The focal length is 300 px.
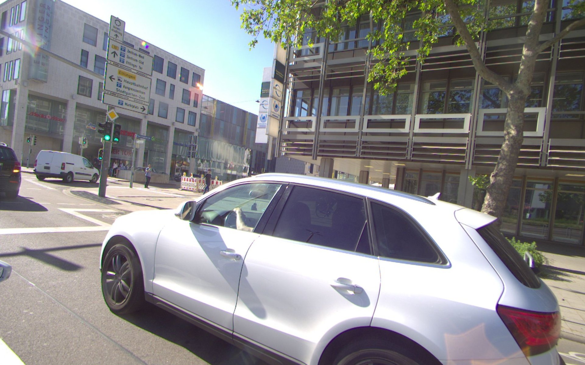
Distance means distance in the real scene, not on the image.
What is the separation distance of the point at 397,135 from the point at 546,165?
6233 millimetres

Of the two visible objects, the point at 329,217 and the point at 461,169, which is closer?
the point at 329,217

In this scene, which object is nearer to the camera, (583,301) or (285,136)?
(583,301)

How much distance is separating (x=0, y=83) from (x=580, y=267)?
194 feet

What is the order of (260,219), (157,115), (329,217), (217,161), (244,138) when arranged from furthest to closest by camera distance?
1. (244,138)
2. (217,161)
3. (157,115)
4. (260,219)
5. (329,217)

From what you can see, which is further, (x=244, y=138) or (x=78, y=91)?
(x=244, y=138)

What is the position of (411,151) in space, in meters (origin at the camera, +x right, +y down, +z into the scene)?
(5.60, -1.80, 14.27)

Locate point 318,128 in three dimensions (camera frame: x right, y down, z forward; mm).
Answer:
(1367, -3335, 16637)

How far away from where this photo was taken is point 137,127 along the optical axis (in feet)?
170

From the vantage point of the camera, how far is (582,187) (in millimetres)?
16395

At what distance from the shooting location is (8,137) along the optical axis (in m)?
40.5

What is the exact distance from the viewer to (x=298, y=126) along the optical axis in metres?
18.6

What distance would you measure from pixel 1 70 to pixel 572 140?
2314 inches

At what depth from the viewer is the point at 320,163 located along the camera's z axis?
72.0ft

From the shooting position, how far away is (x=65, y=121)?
134 ft

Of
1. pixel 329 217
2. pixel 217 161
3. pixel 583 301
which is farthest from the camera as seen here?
pixel 217 161

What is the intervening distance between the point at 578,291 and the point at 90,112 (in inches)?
2200

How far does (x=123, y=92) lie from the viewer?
44.9ft

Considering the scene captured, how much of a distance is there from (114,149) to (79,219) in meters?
51.1

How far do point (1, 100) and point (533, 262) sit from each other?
56273 mm

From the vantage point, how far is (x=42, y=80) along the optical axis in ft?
121

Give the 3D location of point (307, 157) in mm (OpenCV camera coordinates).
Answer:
(877, -2005, 18673)

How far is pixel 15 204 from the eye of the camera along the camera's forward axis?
908 centimetres
